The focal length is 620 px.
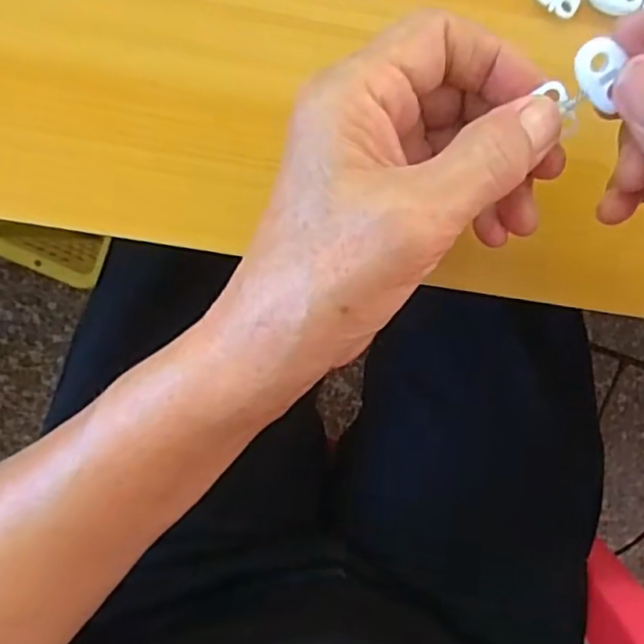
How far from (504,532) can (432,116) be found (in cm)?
29.2

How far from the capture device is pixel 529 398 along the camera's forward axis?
1.337 ft

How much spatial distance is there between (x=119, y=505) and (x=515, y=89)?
0.626 feet

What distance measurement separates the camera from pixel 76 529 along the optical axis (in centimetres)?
21.8

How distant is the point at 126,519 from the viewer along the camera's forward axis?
0.754 ft

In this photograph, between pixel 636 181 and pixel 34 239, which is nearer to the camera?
pixel 636 181

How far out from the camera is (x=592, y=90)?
0.617 feet

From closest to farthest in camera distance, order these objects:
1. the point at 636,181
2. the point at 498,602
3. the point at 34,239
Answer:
the point at 636,181 < the point at 498,602 < the point at 34,239

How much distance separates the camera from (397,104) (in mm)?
190

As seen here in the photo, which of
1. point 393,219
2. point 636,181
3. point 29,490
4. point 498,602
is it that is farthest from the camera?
point 498,602

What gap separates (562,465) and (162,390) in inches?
12.34

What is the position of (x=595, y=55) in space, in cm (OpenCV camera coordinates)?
(8.2, -8.0, 18.4)

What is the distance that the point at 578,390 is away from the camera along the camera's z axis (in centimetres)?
42.0

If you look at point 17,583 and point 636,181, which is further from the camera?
point 17,583

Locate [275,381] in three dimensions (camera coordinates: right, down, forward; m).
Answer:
(-0.014, 0.019, 0.198)

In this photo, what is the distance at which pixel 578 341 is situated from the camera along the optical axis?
42.0 cm

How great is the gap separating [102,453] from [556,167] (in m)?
0.18

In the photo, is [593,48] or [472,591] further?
[472,591]

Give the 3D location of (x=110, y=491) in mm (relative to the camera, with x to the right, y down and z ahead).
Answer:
(-70, 57, 214)

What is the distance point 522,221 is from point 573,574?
31.1 cm

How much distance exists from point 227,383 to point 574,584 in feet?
1.11

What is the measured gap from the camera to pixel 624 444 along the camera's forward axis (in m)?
0.80

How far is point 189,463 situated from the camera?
0.22 meters
